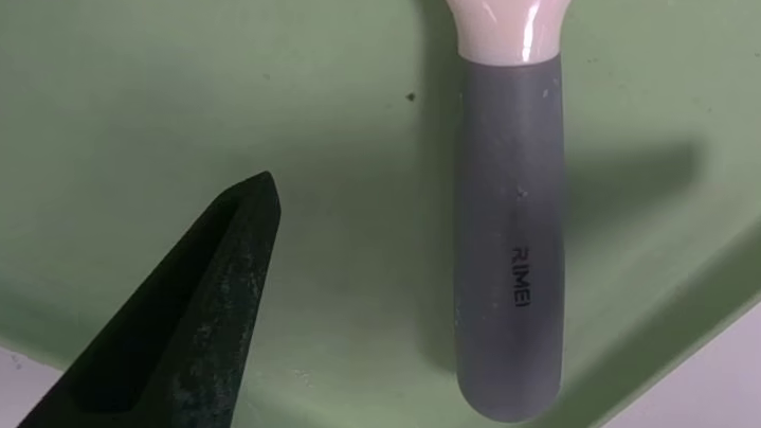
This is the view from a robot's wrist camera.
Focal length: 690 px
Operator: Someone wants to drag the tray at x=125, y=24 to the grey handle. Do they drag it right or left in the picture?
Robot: Right
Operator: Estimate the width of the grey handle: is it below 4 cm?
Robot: Yes
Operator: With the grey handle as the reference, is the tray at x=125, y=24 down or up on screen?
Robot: Up
